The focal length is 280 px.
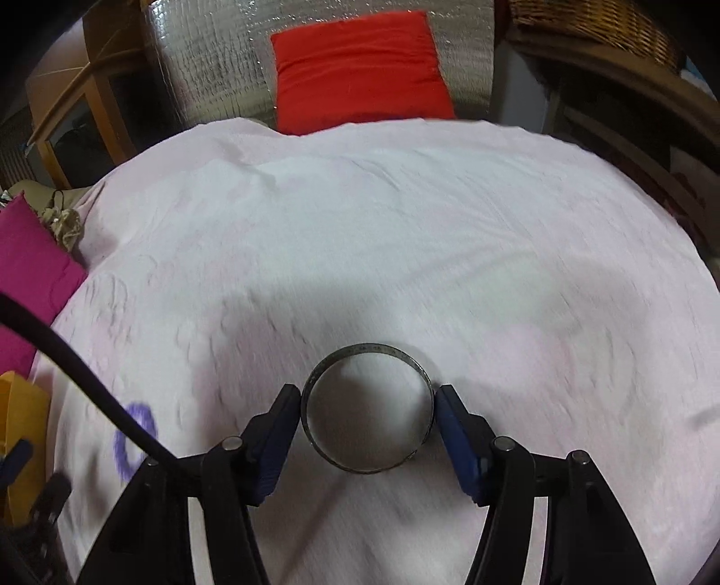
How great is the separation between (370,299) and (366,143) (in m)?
0.27

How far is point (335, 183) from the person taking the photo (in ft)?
0.81

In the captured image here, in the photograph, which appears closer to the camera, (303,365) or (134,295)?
(303,365)

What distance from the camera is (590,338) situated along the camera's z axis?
0.416 ft

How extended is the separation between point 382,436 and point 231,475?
0.07 m

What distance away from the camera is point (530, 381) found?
11.9cm

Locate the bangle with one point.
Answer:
(367, 410)

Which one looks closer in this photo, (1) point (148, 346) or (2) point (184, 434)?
(2) point (184, 434)

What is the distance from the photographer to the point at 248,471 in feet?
0.23

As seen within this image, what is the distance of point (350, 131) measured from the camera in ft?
1.19

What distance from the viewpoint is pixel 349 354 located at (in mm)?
139

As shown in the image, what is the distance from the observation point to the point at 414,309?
0.491ft

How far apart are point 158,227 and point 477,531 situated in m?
0.46

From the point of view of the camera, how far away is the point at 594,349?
12.2cm

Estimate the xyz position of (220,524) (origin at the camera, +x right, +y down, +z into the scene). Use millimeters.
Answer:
(-33, 47, 43)

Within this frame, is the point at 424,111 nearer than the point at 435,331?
No

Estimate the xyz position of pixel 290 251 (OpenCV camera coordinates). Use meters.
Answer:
(-0.055, -0.048, 0.195)

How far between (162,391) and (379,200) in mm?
224
